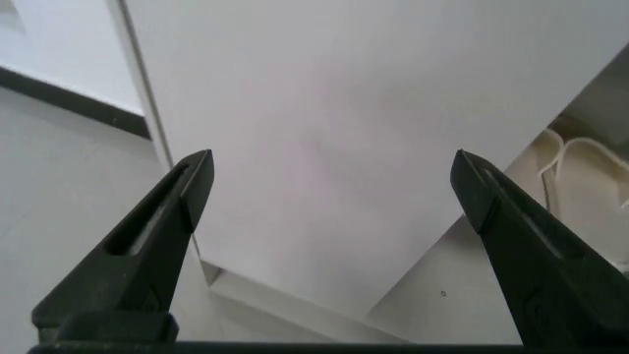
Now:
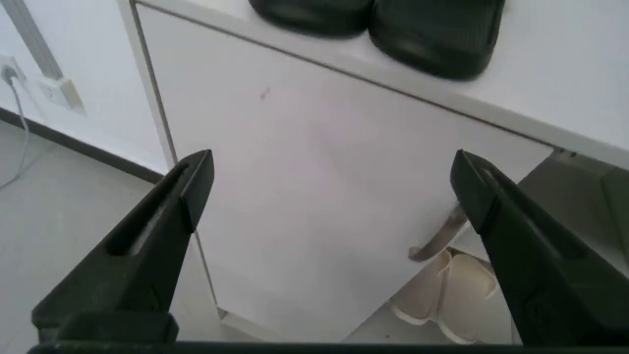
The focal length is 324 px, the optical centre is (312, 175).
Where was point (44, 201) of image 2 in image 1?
out of view
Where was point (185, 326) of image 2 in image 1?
hidden
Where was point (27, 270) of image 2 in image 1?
out of view
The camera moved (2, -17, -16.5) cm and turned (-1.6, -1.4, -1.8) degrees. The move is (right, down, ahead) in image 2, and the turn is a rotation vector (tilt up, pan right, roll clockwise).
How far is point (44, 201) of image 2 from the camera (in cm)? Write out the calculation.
Same point in image 1: out of view, so can't triangulate
Depth ≈ 84.8 cm
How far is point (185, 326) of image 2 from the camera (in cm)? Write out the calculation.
Same point in image 1: hidden, so can't triangulate
Depth ≈ 71.2 cm
